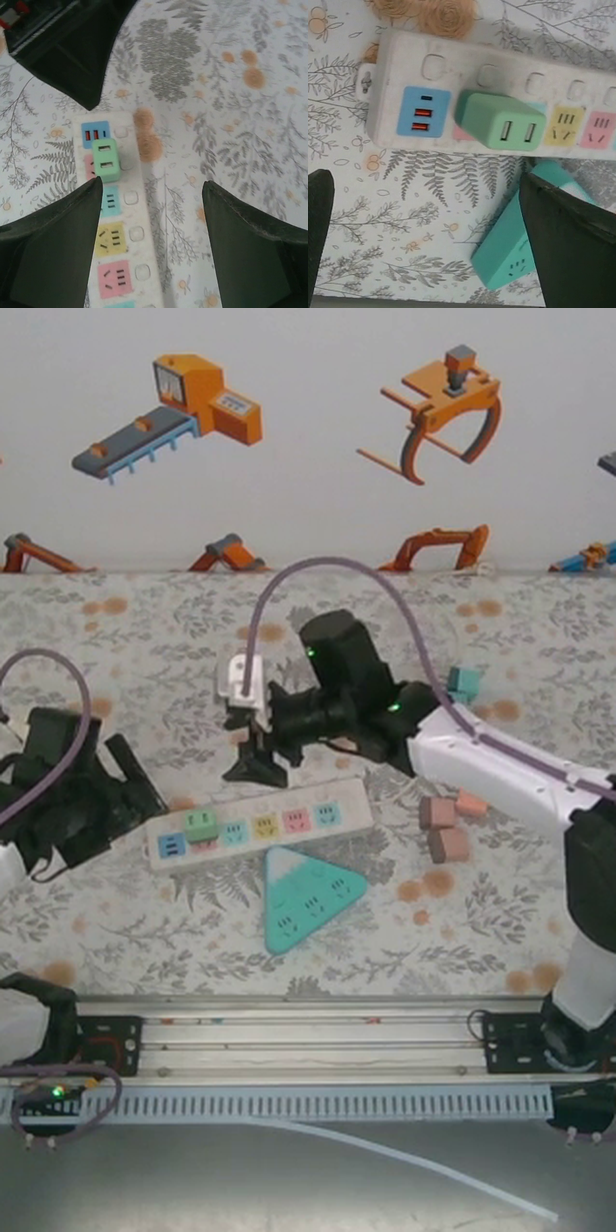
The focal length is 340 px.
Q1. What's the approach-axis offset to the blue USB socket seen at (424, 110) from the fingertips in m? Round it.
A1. 0.08

